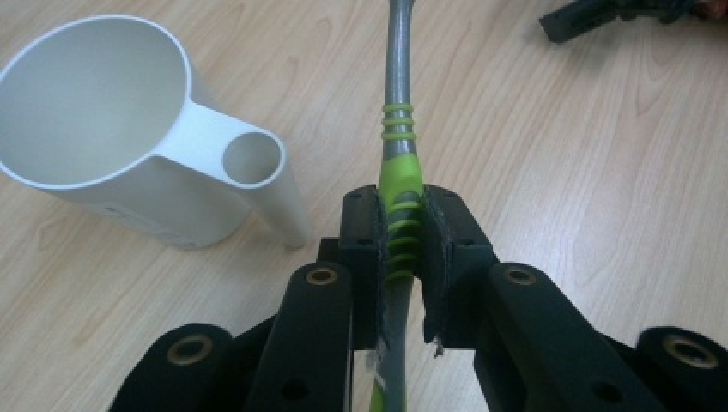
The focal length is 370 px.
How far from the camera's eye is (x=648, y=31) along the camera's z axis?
265 mm

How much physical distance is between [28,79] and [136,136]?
2.00 inches

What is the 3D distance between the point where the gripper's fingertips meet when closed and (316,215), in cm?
11.3

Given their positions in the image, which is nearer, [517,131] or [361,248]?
[361,248]

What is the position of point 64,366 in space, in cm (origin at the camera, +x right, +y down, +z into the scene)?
(-15.5, 8.4, 19.2)

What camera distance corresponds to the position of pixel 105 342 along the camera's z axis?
196 mm

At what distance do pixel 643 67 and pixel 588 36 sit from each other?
0.138ft

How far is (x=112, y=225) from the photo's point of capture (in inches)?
8.60

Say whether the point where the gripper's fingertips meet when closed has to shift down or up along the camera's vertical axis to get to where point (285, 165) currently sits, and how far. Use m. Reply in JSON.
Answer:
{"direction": "up", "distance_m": 0.020}

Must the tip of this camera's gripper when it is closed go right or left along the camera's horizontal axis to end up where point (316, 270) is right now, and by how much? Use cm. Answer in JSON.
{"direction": "left", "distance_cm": 2.0}

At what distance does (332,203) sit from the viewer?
22.2 cm

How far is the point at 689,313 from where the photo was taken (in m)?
0.20

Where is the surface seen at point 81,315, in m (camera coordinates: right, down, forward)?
(-0.153, 0.060, 0.201)

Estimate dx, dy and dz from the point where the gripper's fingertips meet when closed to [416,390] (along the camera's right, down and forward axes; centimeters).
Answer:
(1.7, 8.6, 7.4)

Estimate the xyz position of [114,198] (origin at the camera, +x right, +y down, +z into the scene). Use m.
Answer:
(-0.089, -0.003, 0.133)

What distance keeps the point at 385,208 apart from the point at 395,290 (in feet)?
0.07

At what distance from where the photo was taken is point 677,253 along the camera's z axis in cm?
20.9

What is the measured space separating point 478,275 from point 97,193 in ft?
0.42

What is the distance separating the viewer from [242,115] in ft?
0.80

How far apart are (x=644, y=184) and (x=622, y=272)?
0.06 metres

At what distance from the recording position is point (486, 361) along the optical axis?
76 mm

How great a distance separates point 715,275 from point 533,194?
0.10 metres

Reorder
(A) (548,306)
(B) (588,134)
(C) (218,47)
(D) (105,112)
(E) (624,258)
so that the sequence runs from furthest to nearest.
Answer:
(C) (218,47), (B) (588,134), (E) (624,258), (D) (105,112), (A) (548,306)

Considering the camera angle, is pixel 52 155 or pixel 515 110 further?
pixel 515 110

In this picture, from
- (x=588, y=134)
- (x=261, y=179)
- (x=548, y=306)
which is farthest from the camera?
(x=588, y=134)

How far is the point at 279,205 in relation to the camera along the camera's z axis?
14.3cm

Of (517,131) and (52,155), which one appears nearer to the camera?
(52,155)
